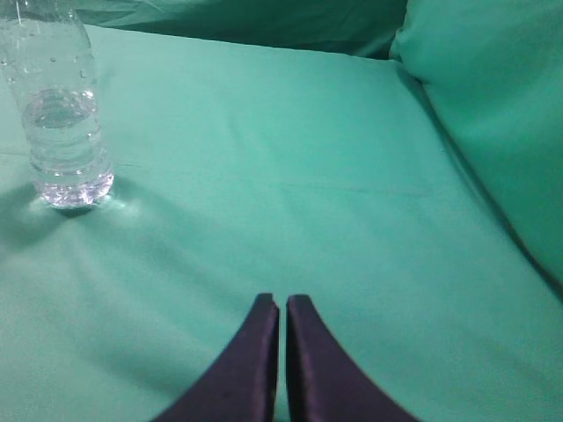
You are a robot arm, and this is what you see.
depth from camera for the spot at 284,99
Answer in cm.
Approx. 51.8 cm

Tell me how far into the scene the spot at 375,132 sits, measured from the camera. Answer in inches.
Approx. 18.7 in

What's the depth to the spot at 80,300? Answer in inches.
Approx. 10.8 in

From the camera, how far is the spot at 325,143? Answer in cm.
Approx. 44.8 cm

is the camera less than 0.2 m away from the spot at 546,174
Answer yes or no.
No

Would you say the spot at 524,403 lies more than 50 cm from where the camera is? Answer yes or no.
No

